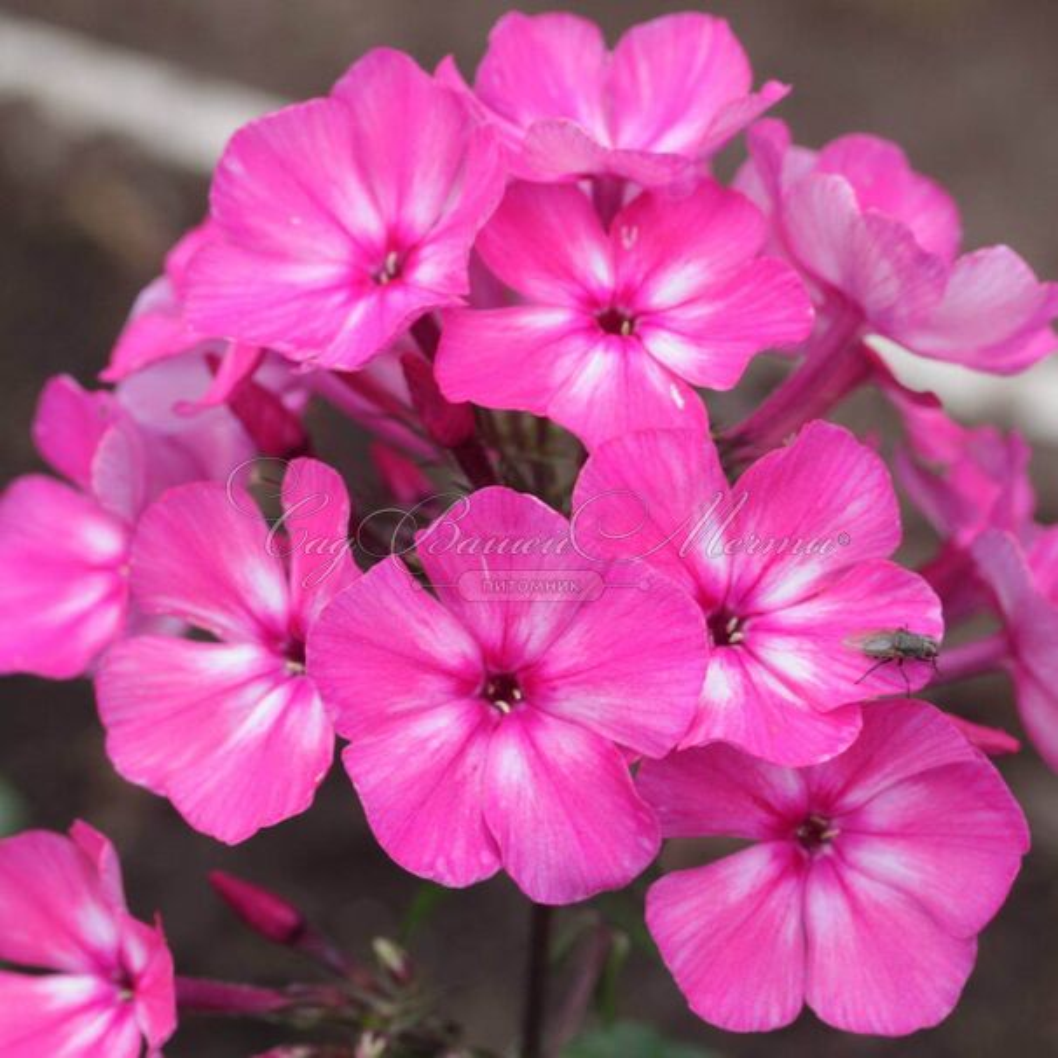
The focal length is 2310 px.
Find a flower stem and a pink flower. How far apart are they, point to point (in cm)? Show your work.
Flower stem: pixel (805, 388), depth ≈ 22.5 cm
Pink flower: pixel (508, 700), depth ≈ 19.3 cm
Gap across the image ≈ 4.0 cm
Depth gap = 22.5 − 19.3 = 3.2 cm
Straight-line distance = √(gap across the image² + depth gap²) = √(4.0² + 3.2²) = 5.1 cm
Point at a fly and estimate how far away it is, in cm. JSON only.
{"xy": [898, 650], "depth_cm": 18.7}
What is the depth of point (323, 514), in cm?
19.3
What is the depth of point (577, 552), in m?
0.186
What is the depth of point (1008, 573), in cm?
21.2
